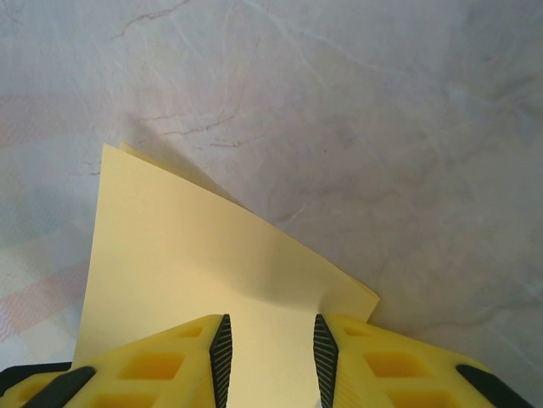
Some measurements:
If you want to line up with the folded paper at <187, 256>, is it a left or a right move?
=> Left.
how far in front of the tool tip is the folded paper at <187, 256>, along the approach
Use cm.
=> 3 cm.
